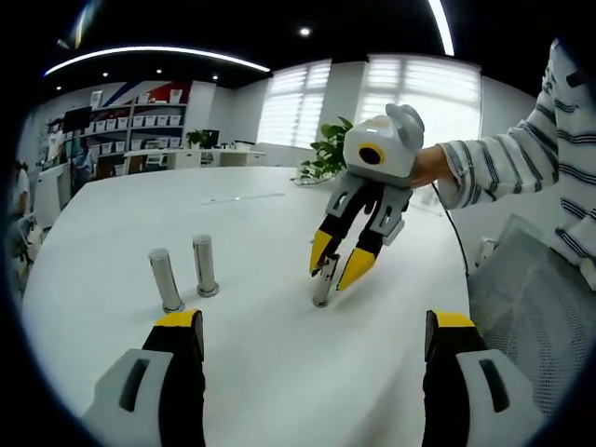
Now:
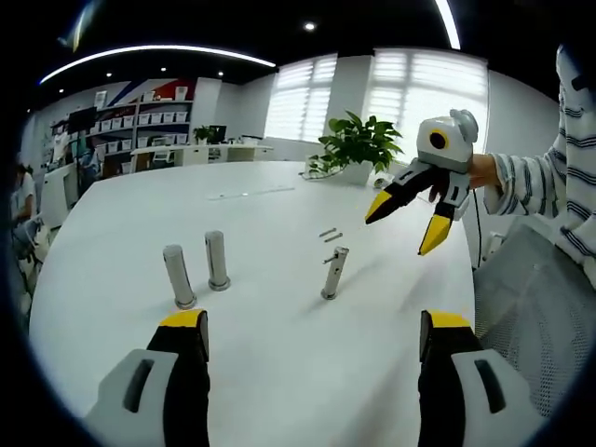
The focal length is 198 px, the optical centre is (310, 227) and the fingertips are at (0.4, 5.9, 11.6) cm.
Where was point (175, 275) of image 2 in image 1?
[162, 280]
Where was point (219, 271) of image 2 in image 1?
[207, 276]
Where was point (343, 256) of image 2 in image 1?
[333, 262]
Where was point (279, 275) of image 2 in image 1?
[269, 281]
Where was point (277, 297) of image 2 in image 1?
[267, 304]
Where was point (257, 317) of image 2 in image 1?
[247, 323]
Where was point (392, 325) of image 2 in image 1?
[387, 332]
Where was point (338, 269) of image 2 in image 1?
[329, 276]
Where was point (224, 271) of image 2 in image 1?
[212, 277]
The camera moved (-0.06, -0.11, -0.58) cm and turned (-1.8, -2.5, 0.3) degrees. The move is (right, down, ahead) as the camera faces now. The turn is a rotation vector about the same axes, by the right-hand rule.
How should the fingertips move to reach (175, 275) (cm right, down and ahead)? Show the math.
Match in image 1: (162, 280)
Lens distortion: too large to triangulate
Depth by eye ~ 14.4 cm
Right of the camera ~ -12.3 cm
Down from the camera ~ 4.3 cm
From the fingertips = (right, down, depth) - fingertips = (-12.3, 4.3, 14.4) - (0.4, 5.9, 11.6) = (-12.7, -1.6, 2.8) cm
Would closing now pinch that exact spot? no
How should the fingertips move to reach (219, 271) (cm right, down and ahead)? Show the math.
Match in image 1: (207, 276)
Lens distortion: too large to triangulate
Depth by eye ~ 19.0 cm
Right of the camera ~ -9.7 cm
Down from the camera ~ 4.7 cm
From the fingertips = (right, down, depth) - fingertips = (-9.7, 4.7, 19.0) - (0.4, 5.9, 11.6) = (-10.1, -1.2, 7.4) cm
Would closing now pinch that exact spot? no
